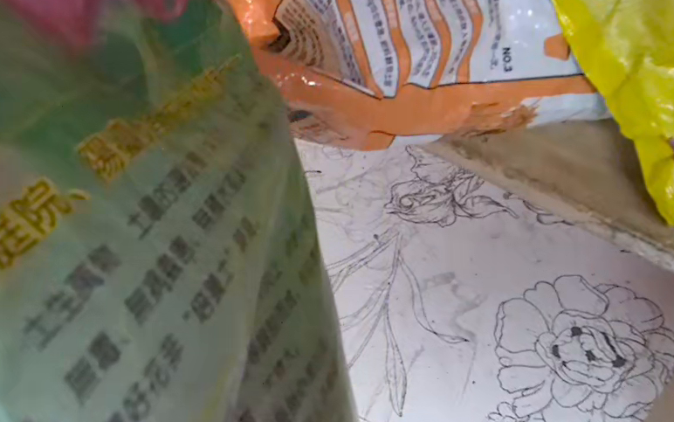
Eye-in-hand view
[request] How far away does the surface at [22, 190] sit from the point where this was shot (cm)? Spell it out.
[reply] Six centimetres.
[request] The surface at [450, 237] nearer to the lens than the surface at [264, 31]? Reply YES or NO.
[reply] NO.
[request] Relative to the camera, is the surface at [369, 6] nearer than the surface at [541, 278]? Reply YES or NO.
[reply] YES.
